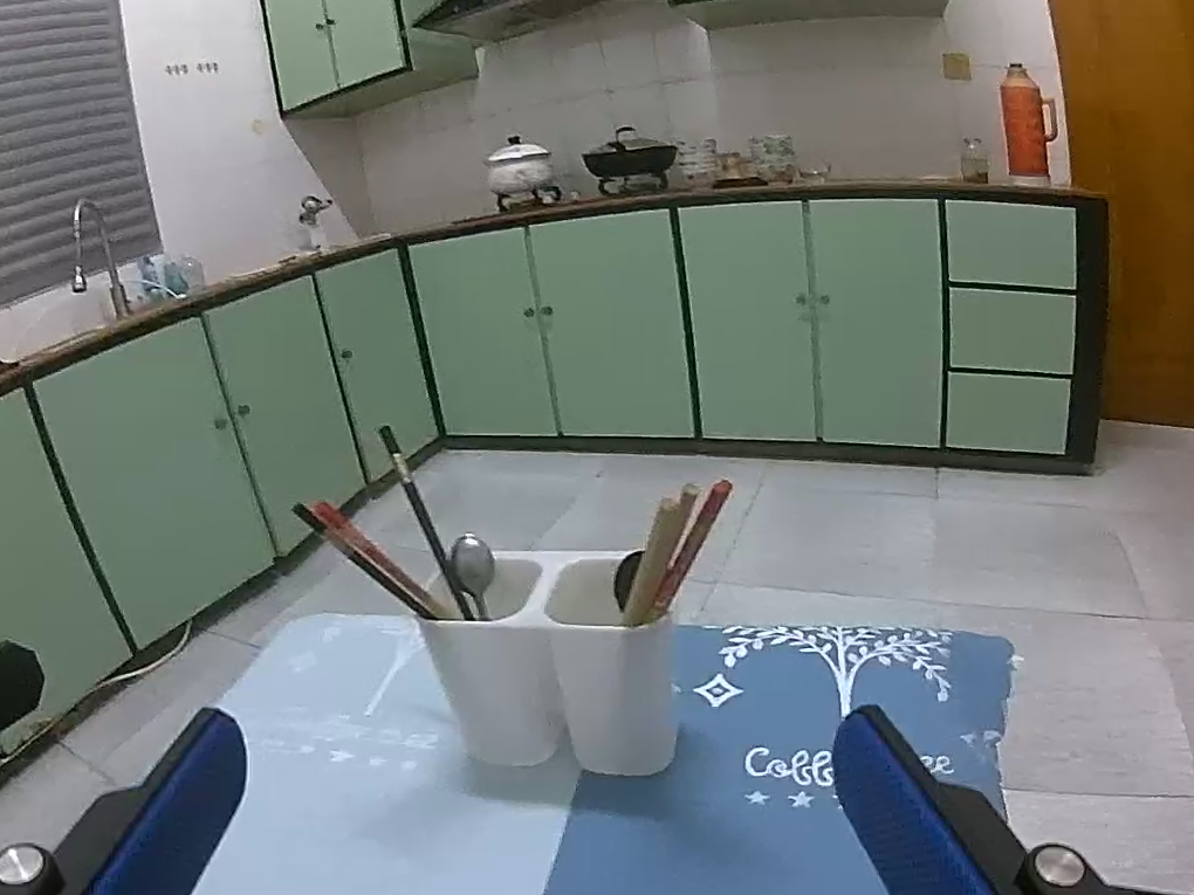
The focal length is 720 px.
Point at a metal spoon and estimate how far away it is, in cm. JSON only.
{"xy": [477, 568], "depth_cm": 45.0}
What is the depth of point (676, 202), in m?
1.798
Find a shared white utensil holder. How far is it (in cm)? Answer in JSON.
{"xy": [554, 668], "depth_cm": 40.3}
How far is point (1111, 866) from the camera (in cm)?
66.8
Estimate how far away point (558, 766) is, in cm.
44.2
